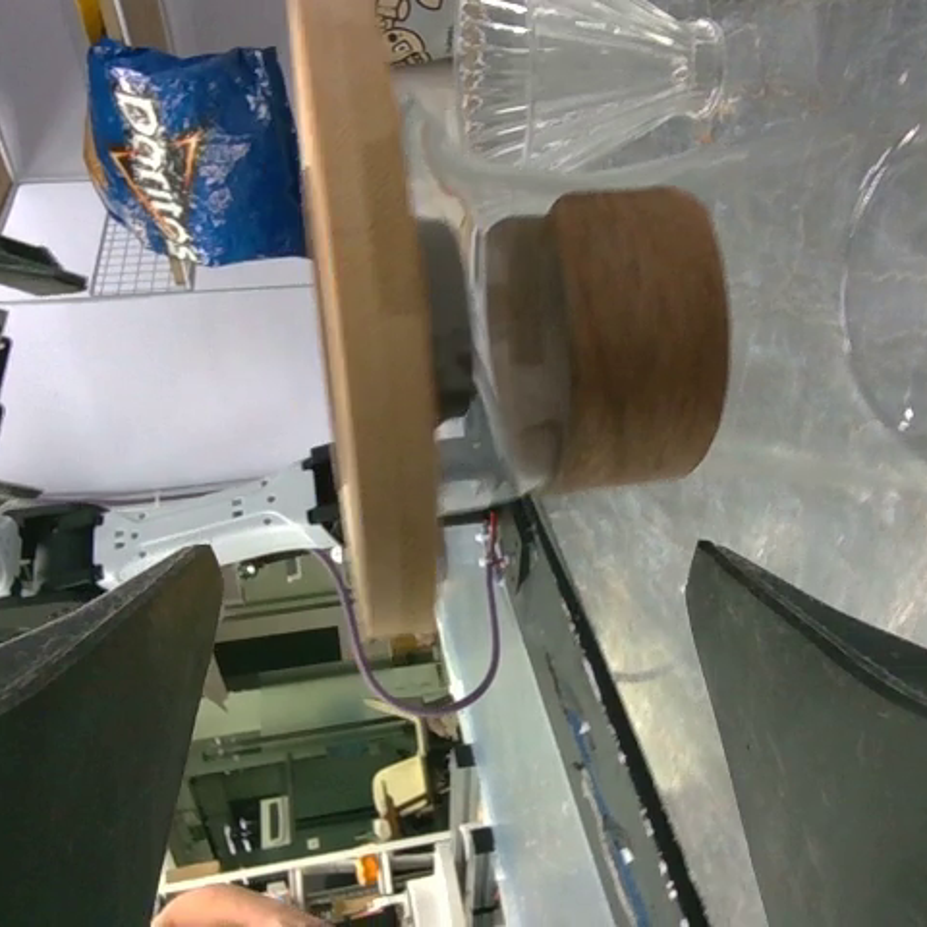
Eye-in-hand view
(1) Estimate the distance from the fingertips to the cup at x=634, y=333. (in centimeters)
Solution: I estimate 5.2 centimeters.
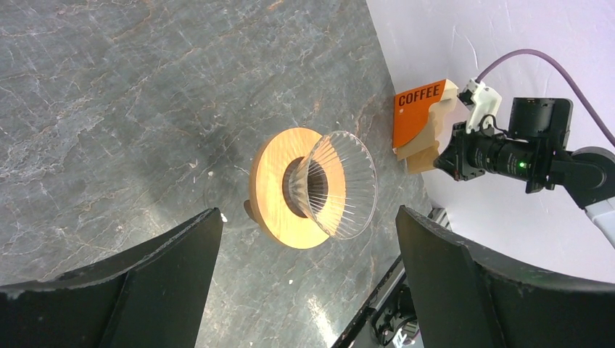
(2) Estimate the distance from the fingertips to the dripper at x=318, y=189. (in centimeters)
Solution: I estimate 17.7 centimeters.
